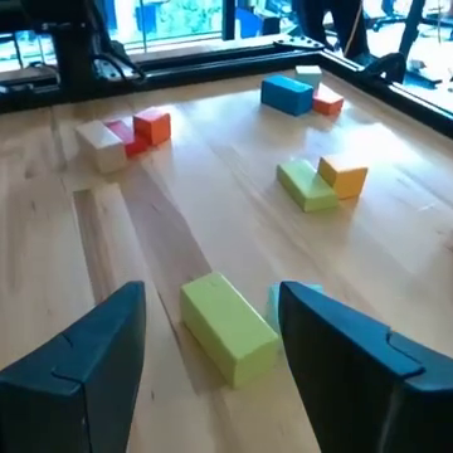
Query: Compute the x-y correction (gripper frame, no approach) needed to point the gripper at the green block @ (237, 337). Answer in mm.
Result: 20 mm right, 76 mm down
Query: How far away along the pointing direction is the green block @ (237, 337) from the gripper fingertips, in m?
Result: 0.089 m
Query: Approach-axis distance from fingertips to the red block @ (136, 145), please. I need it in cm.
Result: 34.3 cm
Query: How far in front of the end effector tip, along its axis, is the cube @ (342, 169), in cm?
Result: 24.7 cm
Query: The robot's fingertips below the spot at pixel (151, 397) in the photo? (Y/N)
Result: N
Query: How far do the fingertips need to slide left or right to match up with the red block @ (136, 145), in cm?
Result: 5.6 cm left
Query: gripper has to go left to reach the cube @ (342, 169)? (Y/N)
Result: N
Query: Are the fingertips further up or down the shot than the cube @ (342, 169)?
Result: down
